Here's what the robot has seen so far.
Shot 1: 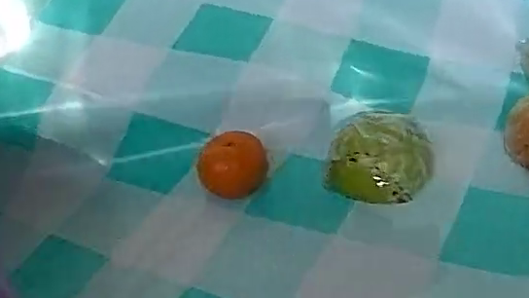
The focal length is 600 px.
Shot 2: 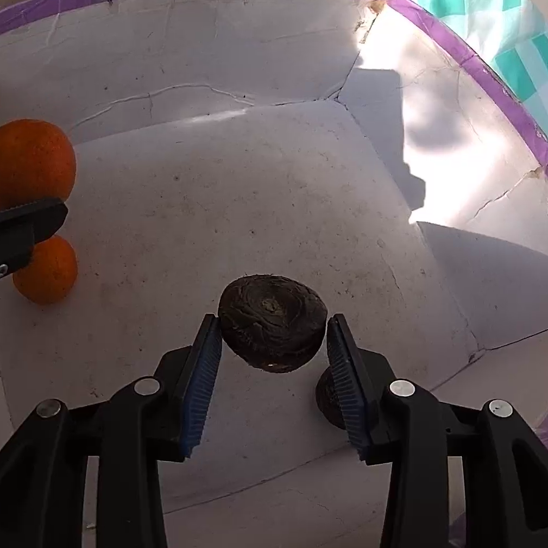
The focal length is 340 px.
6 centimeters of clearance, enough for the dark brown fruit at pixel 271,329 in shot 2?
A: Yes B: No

A

